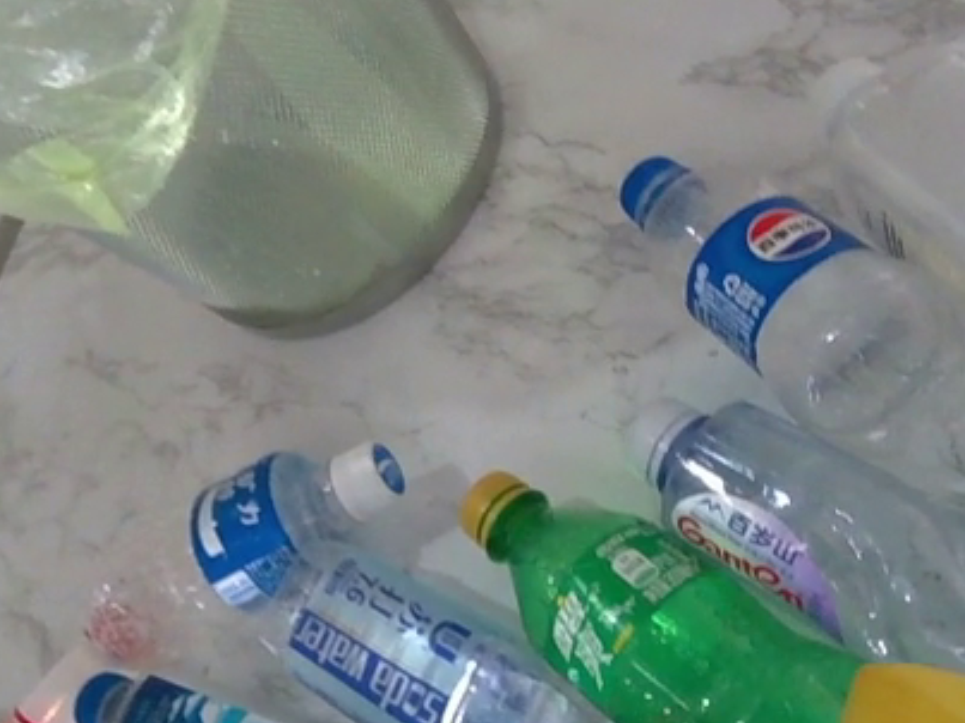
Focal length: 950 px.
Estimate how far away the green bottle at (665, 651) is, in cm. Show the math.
Actual size: about 6.0 cm
Endpoints: (615, 722), (726, 568)
Apparent size = sqrt((726 - 615)^2 + (722 - 568)^2) = 190 px
Distance from the camera = focal length * actual size / apparent size = 950 * 6.0 / 190 = 30.0 cm
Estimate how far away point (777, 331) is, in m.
0.310
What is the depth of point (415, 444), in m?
0.447
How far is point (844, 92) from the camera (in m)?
0.391
